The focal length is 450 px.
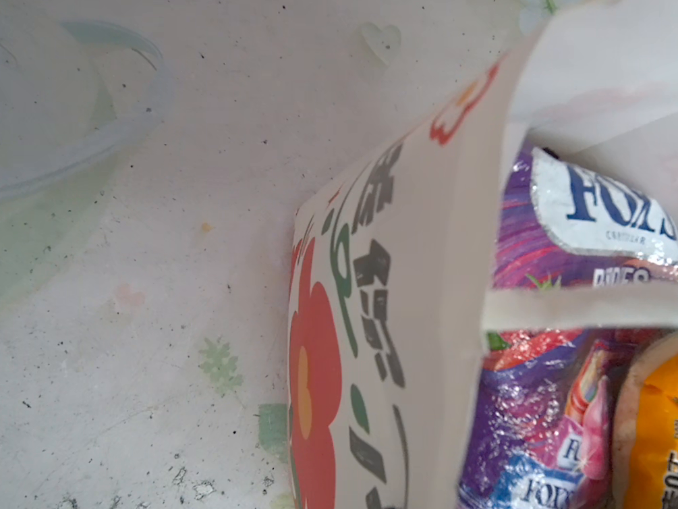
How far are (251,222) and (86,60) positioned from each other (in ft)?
0.440

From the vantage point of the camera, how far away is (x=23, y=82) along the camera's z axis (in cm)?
30.6

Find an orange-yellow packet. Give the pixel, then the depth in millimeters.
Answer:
[673, 447], 112 millimeters

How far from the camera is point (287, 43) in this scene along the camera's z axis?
13.84 inches

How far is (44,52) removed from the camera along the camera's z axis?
1.025 feet

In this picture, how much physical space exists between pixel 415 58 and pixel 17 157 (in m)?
0.278

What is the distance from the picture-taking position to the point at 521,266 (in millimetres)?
113

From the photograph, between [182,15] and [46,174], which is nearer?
[46,174]

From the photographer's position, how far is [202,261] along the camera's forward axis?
12.19 inches

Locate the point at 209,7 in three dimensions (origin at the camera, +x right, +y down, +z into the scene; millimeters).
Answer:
(-86, -160, 342)

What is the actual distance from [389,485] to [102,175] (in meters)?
0.278

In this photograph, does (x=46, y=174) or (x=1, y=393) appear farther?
(x=46, y=174)

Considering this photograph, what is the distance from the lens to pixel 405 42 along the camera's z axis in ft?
1.236

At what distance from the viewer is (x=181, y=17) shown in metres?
0.336

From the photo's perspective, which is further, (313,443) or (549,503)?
(313,443)

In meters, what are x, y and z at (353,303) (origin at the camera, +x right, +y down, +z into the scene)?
(0.005, 0.012, 0.122)

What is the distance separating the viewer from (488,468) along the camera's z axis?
0.111 m

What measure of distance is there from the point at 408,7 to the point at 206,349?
0.297m
